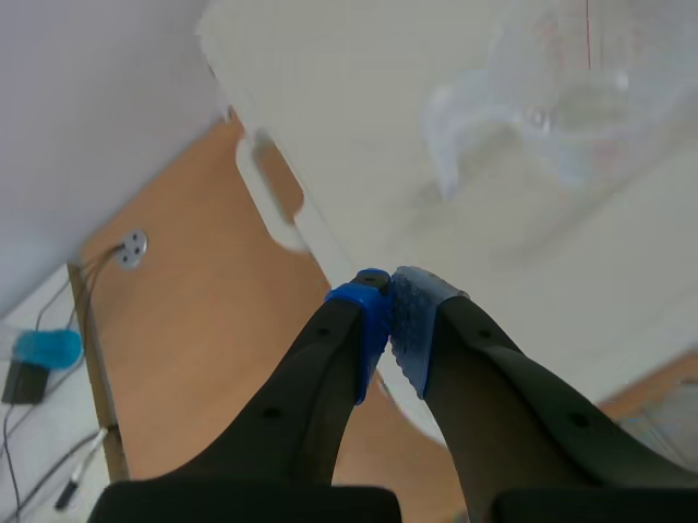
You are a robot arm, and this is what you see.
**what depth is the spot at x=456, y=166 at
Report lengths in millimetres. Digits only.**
295

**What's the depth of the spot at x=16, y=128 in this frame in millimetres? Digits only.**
608

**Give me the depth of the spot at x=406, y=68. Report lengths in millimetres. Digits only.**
338

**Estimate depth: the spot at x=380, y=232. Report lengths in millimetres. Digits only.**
302

